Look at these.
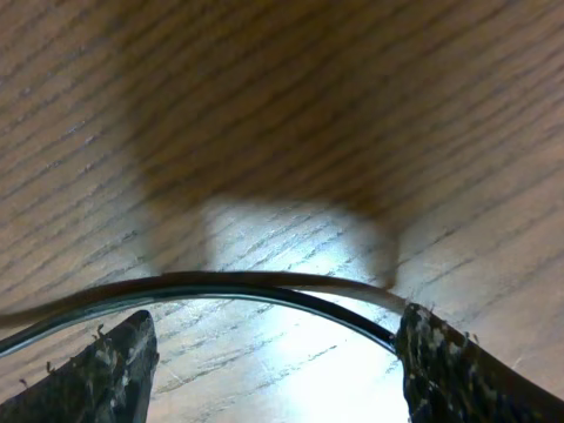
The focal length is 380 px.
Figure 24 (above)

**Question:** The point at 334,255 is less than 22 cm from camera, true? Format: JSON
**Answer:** {"value": true}

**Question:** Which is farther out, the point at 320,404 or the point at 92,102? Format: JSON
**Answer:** {"value": "point at 320,404"}

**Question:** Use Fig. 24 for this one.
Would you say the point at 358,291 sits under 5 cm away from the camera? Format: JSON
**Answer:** {"value": false}

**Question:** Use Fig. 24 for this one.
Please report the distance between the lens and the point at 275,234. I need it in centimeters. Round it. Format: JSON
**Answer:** {"value_cm": 10}

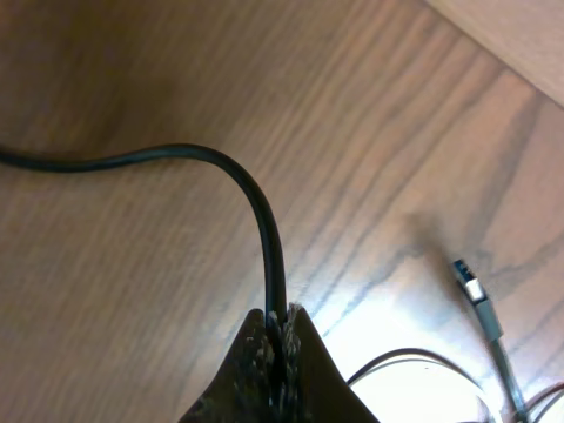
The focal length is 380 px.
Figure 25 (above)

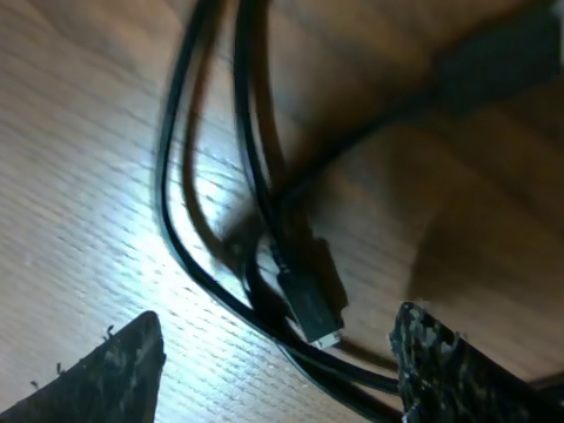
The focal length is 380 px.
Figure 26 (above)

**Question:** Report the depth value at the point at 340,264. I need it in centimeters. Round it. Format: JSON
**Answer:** {"value_cm": 11}

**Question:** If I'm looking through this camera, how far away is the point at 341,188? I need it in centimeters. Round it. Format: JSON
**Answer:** {"value_cm": 10}

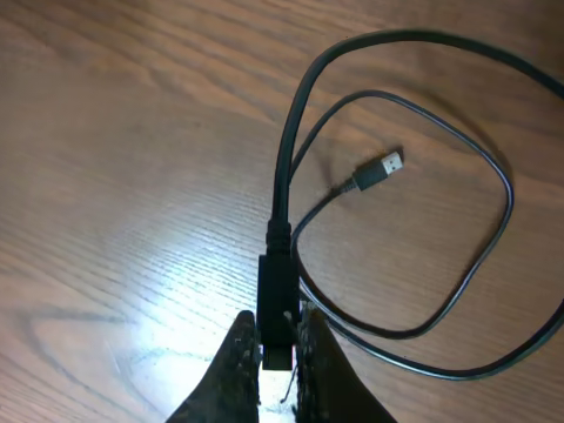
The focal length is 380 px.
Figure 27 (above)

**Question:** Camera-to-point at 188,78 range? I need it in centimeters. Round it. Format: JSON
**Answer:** {"value_cm": 28}

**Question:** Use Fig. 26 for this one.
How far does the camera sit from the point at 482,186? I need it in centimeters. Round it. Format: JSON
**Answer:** {"value_cm": 9}

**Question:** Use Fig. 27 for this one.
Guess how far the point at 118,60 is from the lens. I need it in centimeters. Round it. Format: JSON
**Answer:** {"value_cm": 28}

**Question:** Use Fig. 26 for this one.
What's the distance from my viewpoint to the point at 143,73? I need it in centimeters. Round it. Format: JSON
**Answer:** {"value_cm": 10}

